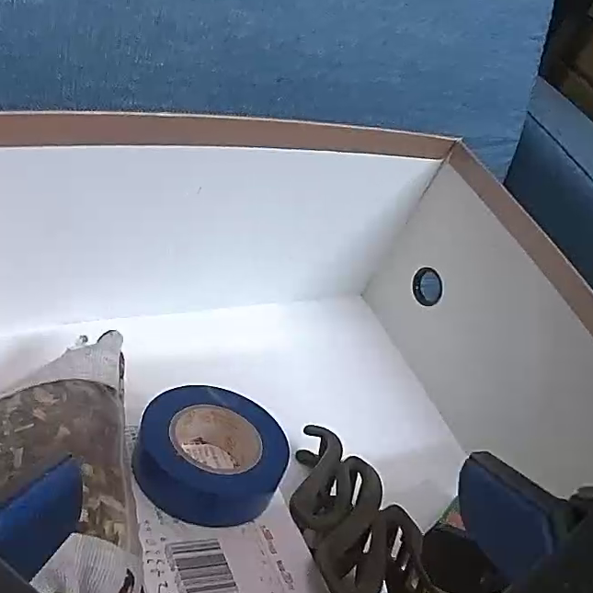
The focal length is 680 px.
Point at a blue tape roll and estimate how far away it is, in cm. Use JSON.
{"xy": [229, 470], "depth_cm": 22.5}
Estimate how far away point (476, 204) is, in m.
0.32
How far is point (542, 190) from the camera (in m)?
0.39
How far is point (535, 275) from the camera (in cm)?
29.7
